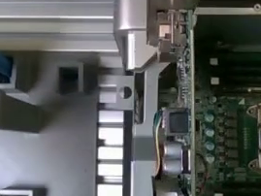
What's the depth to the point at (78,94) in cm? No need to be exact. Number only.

42

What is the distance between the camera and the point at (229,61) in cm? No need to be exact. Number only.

40

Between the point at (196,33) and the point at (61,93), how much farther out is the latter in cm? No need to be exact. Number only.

7

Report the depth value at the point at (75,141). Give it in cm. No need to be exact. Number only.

42

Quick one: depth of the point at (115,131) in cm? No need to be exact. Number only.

42

